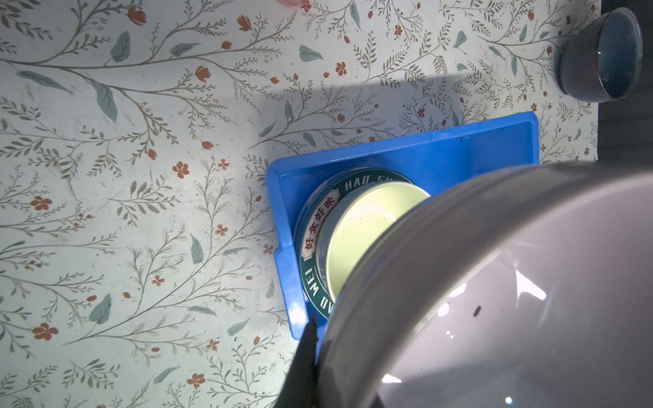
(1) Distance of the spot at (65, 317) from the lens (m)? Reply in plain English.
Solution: The spot at (65, 317) lies at roughly 0.244 meters from the camera.
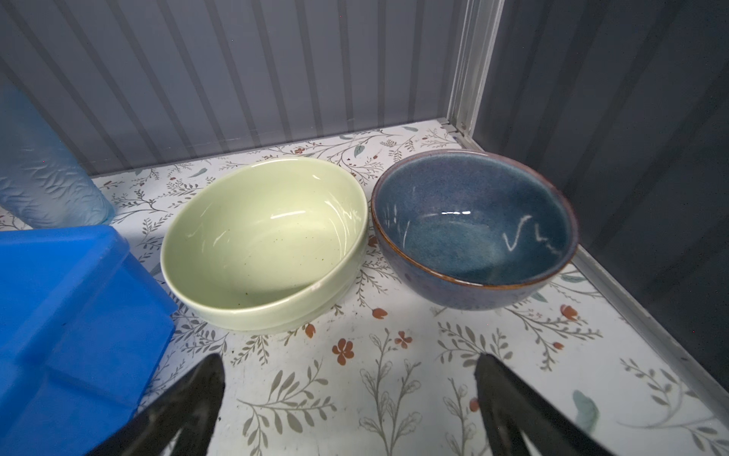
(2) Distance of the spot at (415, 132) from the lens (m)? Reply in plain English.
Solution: The spot at (415, 132) lies at roughly 0.411 meters from the camera.
